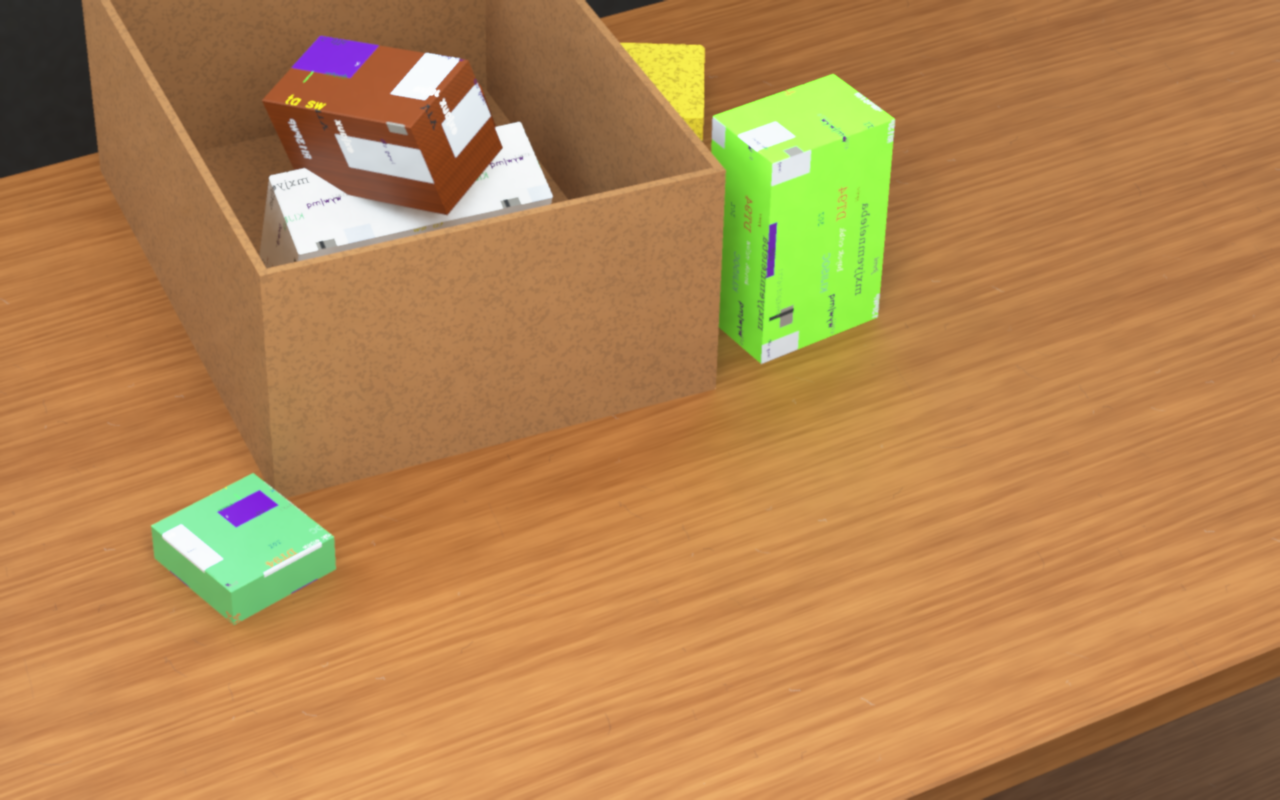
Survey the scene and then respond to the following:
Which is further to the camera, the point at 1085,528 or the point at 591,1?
the point at 591,1

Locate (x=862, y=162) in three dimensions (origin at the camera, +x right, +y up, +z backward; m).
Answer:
(0.143, 0.153, -1.890)

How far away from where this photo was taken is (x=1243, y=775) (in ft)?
8.576

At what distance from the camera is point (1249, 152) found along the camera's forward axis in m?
2.156

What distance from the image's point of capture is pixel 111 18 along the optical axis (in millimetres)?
1941

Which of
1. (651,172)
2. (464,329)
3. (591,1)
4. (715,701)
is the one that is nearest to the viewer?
(715,701)

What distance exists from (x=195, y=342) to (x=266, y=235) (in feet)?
0.277

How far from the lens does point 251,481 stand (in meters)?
1.788

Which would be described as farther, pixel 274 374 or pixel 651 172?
pixel 651 172

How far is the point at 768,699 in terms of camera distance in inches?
66.36

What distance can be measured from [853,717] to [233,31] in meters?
0.723

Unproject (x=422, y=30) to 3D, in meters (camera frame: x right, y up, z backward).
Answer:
(-0.158, 0.269, -2.142)

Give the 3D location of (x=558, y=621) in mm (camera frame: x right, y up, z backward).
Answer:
(-48, -131, -1734)

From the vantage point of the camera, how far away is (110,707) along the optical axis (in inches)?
65.71

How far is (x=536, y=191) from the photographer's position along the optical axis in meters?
1.923

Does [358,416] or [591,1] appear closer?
[358,416]

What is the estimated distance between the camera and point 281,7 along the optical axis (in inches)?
81.94

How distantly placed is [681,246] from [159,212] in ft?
1.187

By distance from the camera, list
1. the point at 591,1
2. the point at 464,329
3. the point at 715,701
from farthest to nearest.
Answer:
the point at 591,1 > the point at 464,329 > the point at 715,701

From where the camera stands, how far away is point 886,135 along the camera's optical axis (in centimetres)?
188.9

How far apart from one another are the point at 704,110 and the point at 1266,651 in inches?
26.20

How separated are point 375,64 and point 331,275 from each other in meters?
0.188

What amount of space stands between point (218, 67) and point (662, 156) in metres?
0.379
